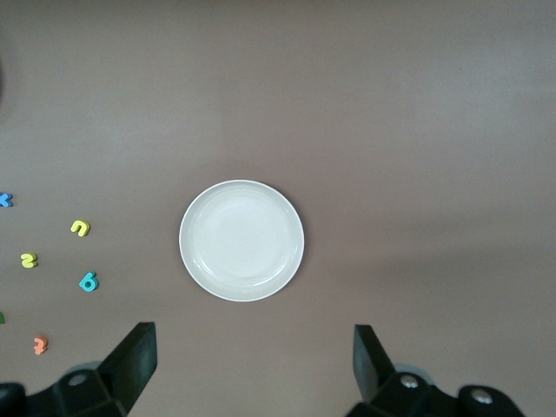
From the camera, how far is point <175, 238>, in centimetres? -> 56.4 cm.
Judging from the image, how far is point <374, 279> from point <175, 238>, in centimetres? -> 34.1 cm.
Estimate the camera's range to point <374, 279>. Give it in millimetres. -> 565 mm.
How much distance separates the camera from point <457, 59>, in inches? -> 20.2 in.
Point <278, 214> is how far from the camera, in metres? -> 0.545 m.
